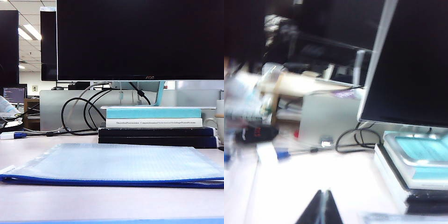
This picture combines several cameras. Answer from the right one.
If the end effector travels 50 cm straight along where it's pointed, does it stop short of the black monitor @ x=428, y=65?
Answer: no
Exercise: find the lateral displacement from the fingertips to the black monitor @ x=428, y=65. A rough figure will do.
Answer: 7 in right, roughly.
